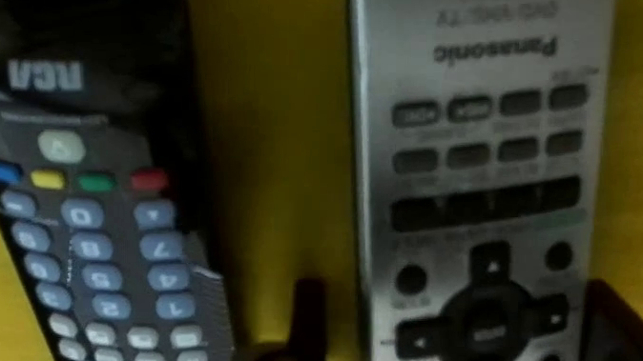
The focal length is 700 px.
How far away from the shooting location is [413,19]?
0.126 m

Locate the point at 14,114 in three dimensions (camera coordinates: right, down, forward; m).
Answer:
(-0.057, -0.012, 0.131)

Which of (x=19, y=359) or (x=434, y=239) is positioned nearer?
(x=434, y=239)

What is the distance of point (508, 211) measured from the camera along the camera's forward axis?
14.1 centimetres

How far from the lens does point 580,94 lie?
0.448 feet

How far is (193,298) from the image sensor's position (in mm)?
153

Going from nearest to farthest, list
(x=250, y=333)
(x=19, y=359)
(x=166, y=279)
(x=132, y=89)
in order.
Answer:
1. (x=132, y=89)
2. (x=166, y=279)
3. (x=250, y=333)
4. (x=19, y=359)

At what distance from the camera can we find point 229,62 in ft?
0.479

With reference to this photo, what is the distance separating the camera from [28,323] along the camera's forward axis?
7.56 inches

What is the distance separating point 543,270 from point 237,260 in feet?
0.229

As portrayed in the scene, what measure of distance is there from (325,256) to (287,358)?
47mm

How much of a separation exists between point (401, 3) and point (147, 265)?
0.245 ft

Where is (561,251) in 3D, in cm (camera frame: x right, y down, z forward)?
(5.1, 1.5, 14.8)

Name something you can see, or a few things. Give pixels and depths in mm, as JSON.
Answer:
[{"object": "silver remote", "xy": [487, 148], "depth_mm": 136}]

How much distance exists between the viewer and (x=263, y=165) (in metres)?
0.155

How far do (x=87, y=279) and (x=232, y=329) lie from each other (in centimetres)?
3.5

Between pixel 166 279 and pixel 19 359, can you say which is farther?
pixel 19 359

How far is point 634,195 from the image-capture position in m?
0.161
